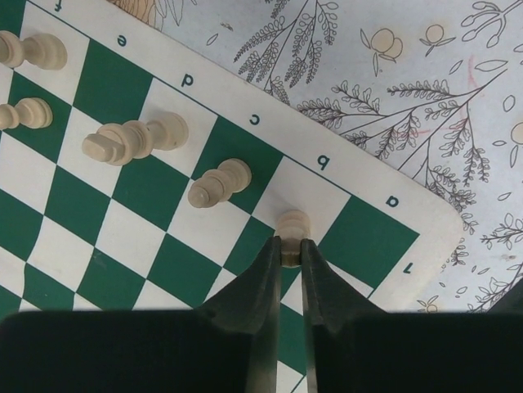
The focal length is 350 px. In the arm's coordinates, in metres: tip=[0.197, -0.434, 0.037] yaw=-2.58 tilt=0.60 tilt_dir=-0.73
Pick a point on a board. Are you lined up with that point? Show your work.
Board: pixel (81, 233)
Going straight down, the gripper lands at: (302, 225)
Offset right in the image ≈ -0.136 m
Offset up in the image ≈ -0.019 m
Image right, in the arm's axes = (cos(yaw), sin(yaw)) = (cos(-2.58), sin(-2.58)) = (-0.846, -0.533)
Image up, in the arm's axes = (-sin(yaw), cos(yaw)) = (0.533, -0.846)
Move = offset right × image right + offset up × image up = -0.136 × (-0.846, -0.533) + (-0.019) × (0.533, -0.846) = (0.105, 0.089) m
Target = tip + move = (0.197, -0.434) + (0.105, 0.089) = (0.302, -0.345) m
Length of the move = √(0.105² + 0.089²) = 0.138 m
Lined up (within 0.02 m)? 0.138 ≥ 0.02, so no
